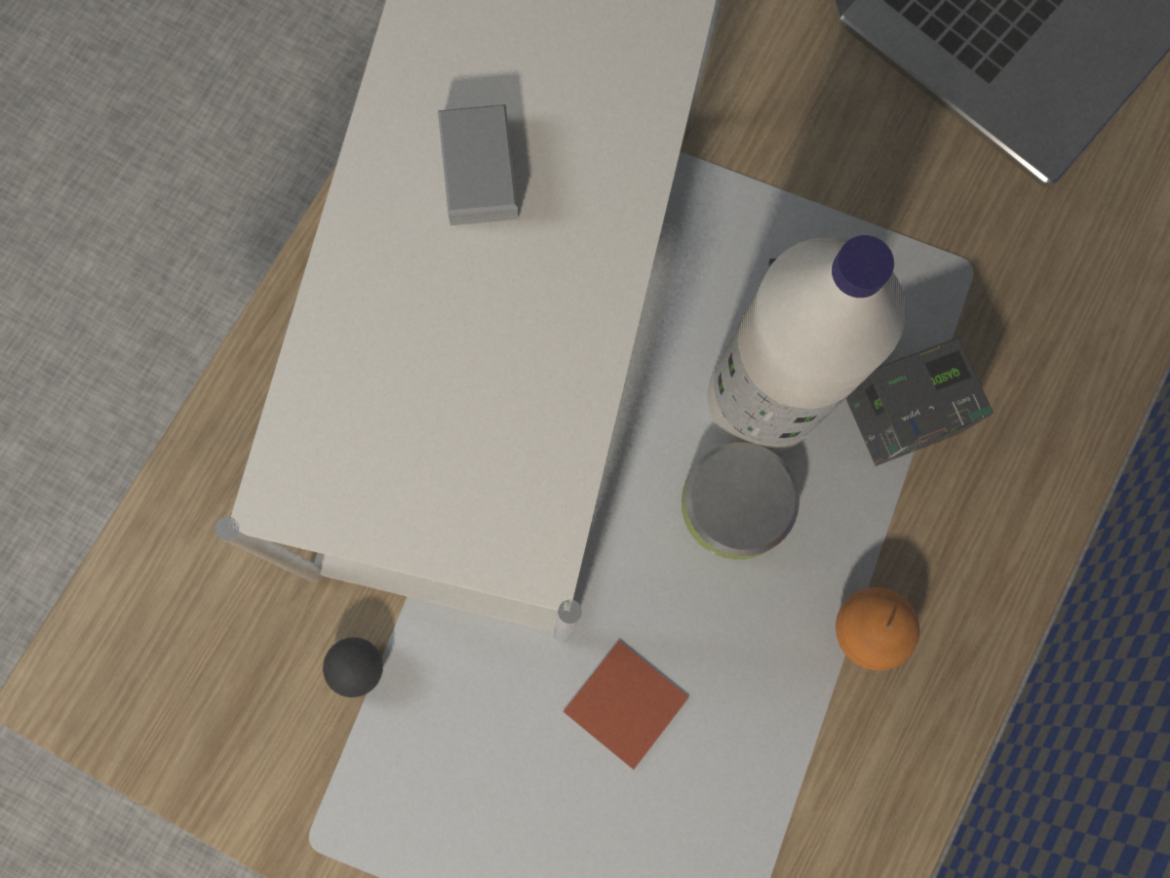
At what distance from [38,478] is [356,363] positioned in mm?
1101

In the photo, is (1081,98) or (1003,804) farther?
(1003,804)

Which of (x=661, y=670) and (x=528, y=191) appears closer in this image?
(x=528, y=191)

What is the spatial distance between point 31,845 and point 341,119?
40.50 inches

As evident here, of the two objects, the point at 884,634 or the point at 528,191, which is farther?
the point at 884,634

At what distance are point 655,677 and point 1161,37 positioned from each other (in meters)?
0.673

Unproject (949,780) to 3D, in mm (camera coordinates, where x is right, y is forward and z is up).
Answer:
(268, 905, -252)

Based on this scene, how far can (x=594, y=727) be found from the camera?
900mm

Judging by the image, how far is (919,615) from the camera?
0.929 meters

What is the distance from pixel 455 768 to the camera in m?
0.893

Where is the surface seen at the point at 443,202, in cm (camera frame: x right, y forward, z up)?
(-8.1, 70.1, 13.5)

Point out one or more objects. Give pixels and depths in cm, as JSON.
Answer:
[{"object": "bottle", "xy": [807, 340], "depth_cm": 70.4}, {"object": "tile", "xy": [626, 704], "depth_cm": 90.4}]

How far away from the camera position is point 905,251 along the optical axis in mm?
985

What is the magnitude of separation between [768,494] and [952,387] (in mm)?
152

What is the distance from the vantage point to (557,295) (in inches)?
27.26

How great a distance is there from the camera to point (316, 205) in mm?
978

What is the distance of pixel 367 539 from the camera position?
661 mm

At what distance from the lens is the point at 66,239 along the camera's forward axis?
5.491 feet
